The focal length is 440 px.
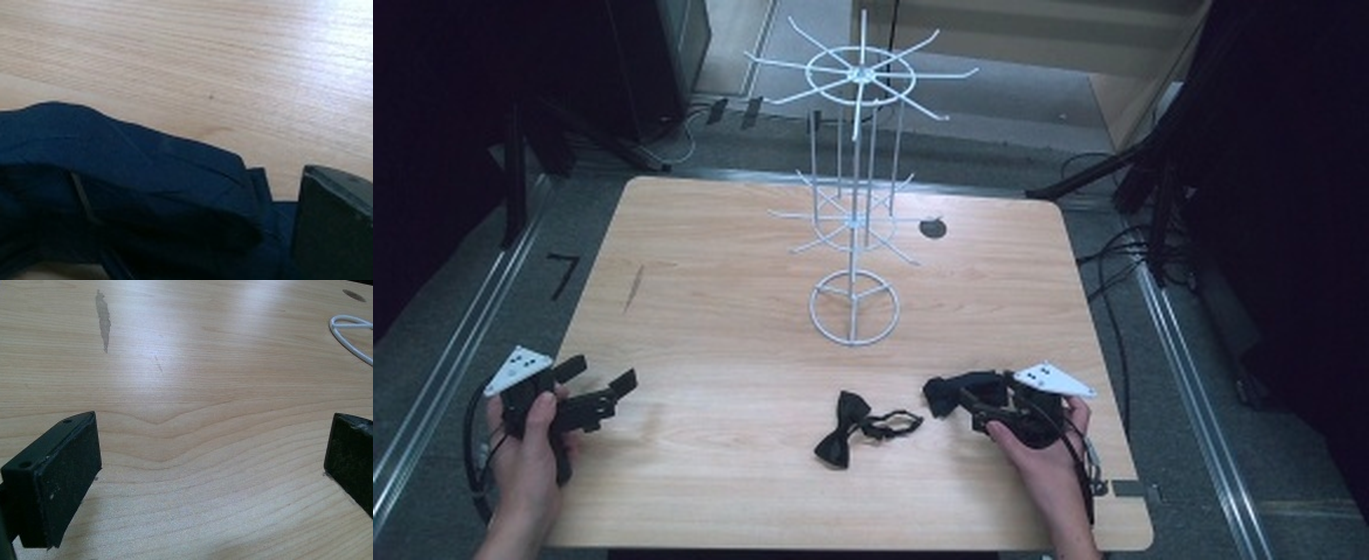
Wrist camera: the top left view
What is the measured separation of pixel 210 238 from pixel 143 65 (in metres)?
0.085

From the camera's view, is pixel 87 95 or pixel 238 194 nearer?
pixel 238 194

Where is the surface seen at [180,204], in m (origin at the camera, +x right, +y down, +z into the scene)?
(-0.002, 0.014, 0.096)

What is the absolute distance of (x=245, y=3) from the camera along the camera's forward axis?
191 millimetres

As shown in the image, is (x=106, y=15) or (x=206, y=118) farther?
(x=106, y=15)

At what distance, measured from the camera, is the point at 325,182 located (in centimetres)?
9.0

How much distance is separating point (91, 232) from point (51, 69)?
0.084 meters

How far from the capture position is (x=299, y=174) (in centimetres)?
13.9

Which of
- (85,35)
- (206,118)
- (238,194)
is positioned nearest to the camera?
(238,194)

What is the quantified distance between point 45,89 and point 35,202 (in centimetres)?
8.2

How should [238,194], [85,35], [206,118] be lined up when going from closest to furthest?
[238,194] → [206,118] → [85,35]

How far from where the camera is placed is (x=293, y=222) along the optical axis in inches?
4.17

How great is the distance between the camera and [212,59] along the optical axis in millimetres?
170

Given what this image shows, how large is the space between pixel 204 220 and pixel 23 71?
0.344 feet

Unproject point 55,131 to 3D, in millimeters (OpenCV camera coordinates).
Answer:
(-30, -2, 96)

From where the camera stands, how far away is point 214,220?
95 millimetres

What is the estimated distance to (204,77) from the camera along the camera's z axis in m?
0.164

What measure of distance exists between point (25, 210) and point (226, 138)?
7.6cm

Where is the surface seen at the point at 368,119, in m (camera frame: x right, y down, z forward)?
(0.056, -0.006, 0.153)

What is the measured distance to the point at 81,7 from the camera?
19.0cm

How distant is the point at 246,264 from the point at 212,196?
0.022m

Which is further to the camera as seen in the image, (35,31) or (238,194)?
(35,31)

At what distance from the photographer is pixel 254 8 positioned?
0.619ft
